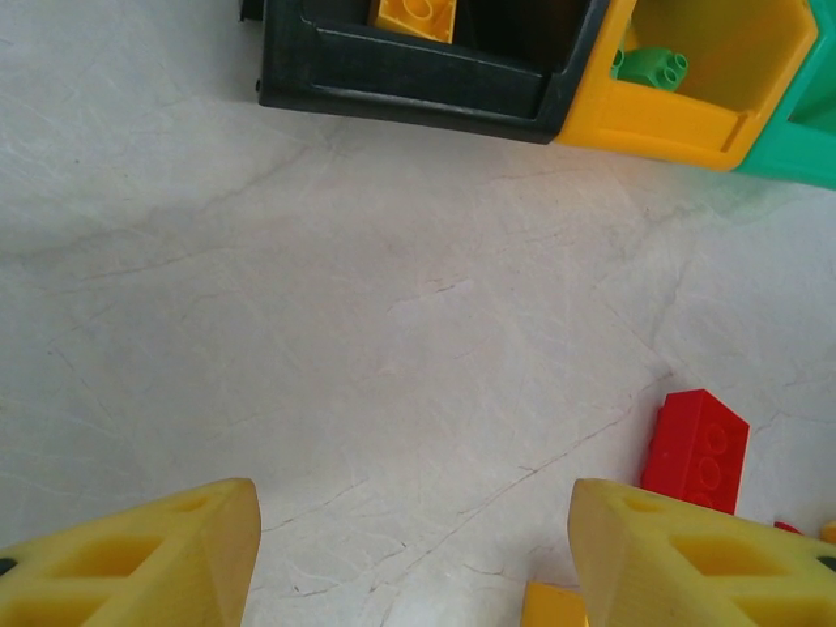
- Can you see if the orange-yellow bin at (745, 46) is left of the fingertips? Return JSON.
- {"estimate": false}
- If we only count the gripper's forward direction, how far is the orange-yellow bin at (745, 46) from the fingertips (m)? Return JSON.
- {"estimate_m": 0.215}
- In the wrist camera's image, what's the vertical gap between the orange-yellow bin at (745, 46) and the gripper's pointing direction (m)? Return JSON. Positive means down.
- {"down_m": -0.082}
